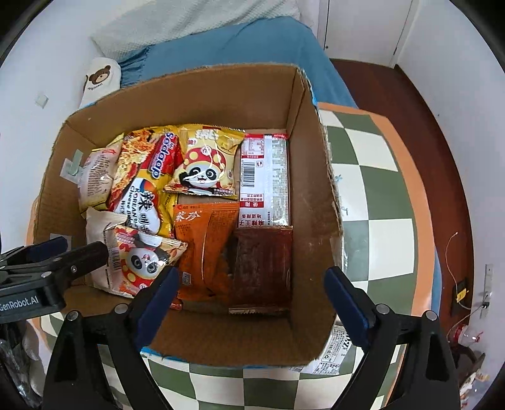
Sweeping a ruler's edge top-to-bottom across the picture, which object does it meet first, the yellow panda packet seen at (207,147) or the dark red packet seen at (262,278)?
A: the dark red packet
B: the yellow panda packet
B
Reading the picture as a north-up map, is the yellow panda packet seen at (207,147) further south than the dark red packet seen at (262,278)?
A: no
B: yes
A
